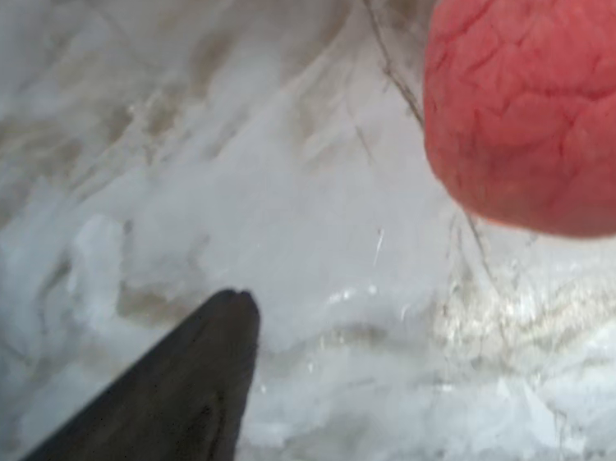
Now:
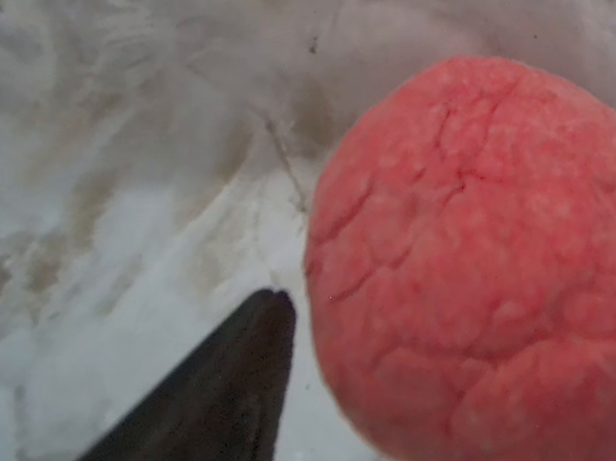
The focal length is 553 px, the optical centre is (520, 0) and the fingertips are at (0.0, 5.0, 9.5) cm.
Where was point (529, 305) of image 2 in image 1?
out of view
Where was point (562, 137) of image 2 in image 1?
out of view
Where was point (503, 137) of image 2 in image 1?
out of view
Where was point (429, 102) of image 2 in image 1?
out of view
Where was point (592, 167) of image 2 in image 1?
out of view
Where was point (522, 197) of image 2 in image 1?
[609, 1]
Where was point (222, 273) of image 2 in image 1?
[315, 126]
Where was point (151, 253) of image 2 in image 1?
[256, 104]
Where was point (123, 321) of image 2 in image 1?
[226, 165]
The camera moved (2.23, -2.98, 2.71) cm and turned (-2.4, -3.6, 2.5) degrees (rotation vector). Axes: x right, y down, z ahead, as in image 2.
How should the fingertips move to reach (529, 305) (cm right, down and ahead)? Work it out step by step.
Same point in image 1: out of view, so can't triangulate
Depth ≈ 6.9 cm
Right of the camera ≈ 0.1 cm
Down from the camera ≈ 3.6 cm
From the fingertips = (right, down, depth) - fingertips = (0.1, 3.6, 6.9) - (0.0, 5.0, 9.5) = (0.1, -1.4, -2.6) cm
Between the fingers? no
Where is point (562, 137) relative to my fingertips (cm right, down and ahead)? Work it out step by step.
Same point in image 1: out of view, so can't triangulate
Depth ≈ 8.4 cm
Right of the camera ≈ 0.6 cm
Down from the camera ≈ 1.9 cm
From the fingertips = (right, down, depth) - fingertips = (0.6, 1.9, 8.4) - (0.0, 5.0, 9.5) = (0.6, -3.1, -1.1) cm
Between the fingers? no
